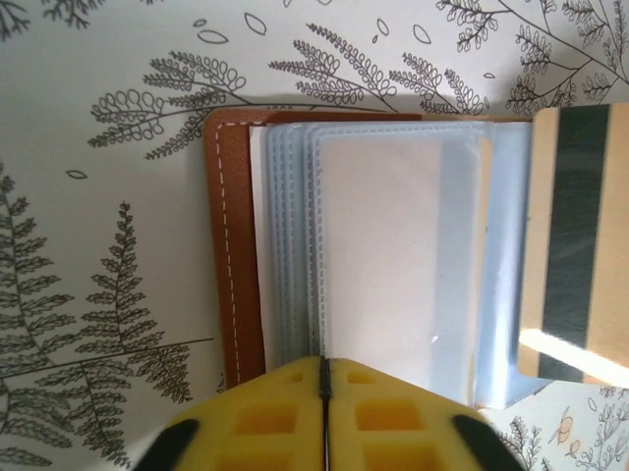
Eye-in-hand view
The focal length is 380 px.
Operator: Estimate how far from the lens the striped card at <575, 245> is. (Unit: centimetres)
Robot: 10.6 cm, roughly.
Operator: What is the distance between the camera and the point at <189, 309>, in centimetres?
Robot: 8.9 cm or so.
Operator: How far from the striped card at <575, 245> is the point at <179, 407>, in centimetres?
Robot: Roughly 11.4 cm.
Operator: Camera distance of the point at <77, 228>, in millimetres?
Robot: The camera is 76 mm from the point at <77, 228>.
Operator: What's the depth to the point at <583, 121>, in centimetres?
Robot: It's about 10.0 cm away.
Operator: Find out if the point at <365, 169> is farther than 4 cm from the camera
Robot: yep
